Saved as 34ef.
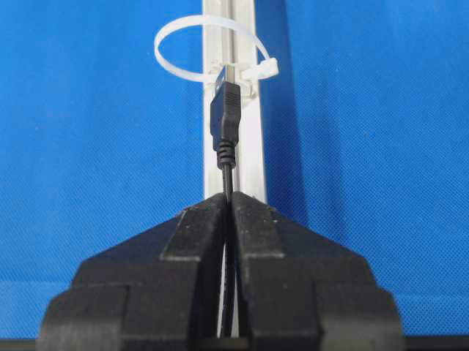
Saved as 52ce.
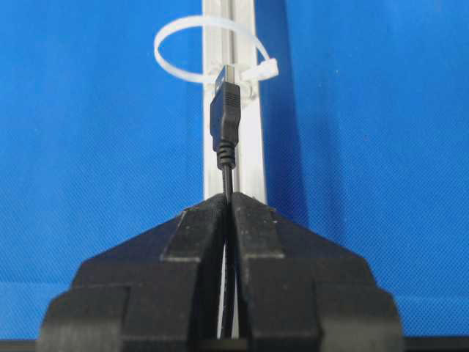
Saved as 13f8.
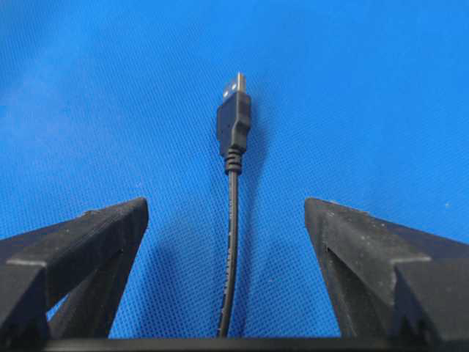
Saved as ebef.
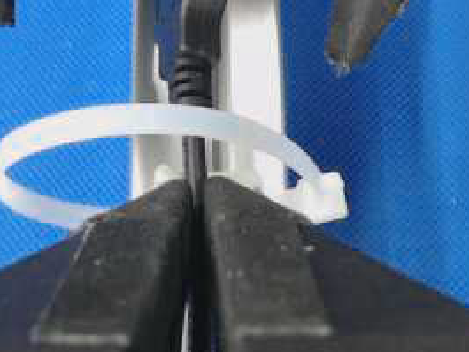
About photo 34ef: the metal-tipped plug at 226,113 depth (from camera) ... 6 inches
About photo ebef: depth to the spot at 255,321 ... 4 inches
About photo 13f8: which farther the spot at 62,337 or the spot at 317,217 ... the spot at 317,217
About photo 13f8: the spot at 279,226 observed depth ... 7 inches
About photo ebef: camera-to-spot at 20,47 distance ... 10 inches
